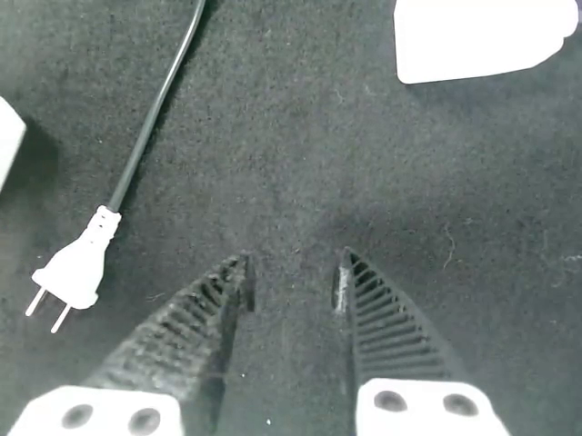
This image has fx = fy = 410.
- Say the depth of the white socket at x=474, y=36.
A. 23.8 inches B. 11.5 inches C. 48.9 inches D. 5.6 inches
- D
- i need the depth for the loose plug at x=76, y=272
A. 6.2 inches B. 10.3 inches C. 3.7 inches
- A
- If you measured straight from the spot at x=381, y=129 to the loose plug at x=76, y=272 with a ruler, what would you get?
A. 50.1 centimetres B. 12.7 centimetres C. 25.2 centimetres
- B
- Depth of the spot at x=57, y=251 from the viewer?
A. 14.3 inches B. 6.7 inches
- B
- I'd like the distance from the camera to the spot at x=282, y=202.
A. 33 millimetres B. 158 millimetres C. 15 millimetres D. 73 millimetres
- B
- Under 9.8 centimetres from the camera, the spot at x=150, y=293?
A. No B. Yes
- A
